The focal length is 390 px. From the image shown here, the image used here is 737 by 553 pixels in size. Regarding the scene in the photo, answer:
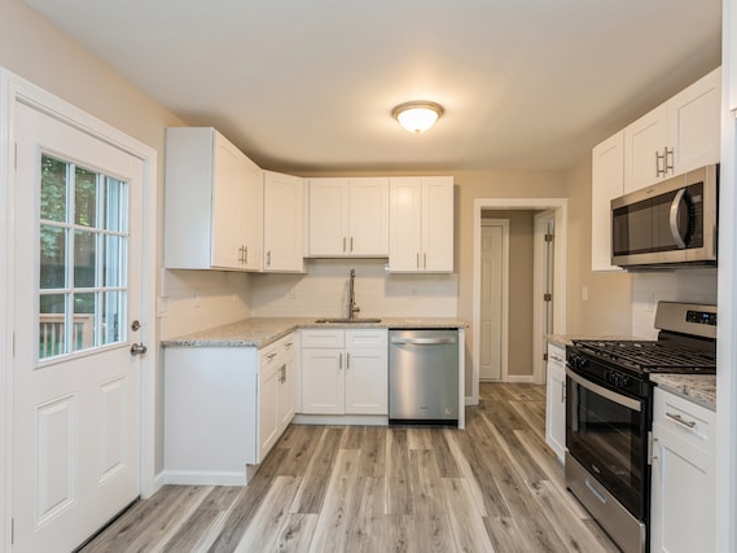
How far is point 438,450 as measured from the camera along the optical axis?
2.97m

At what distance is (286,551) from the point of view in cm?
188

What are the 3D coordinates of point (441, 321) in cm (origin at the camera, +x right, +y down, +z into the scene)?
(69, 43, 362)

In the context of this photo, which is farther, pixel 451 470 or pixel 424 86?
pixel 451 470

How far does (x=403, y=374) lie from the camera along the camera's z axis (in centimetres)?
343

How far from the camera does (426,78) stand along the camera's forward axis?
2108 mm

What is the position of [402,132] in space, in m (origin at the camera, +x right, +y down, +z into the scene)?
(0.26, -1.08, 2.91)

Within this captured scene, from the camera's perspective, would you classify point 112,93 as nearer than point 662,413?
No

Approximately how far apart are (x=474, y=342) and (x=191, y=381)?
2605 millimetres

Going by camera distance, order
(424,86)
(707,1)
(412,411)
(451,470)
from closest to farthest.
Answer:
(707,1) → (424,86) → (451,470) → (412,411)

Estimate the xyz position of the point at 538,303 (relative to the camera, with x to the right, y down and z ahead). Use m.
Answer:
(2.13, 0.34, 4.80)

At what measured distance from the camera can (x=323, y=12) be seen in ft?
5.24

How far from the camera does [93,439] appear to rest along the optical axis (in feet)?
6.49

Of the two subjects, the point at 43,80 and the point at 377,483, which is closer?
the point at 43,80

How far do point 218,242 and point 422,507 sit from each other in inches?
82.1

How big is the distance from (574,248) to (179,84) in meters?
3.56

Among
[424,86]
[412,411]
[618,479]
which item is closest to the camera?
[618,479]

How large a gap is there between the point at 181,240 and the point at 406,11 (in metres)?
1.88

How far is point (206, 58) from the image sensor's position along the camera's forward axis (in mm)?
1967

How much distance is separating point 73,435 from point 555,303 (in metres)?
4.09

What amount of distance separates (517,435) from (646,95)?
2633 mm

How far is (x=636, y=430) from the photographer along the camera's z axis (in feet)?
5.60

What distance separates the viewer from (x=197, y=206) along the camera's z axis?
2.56 metres
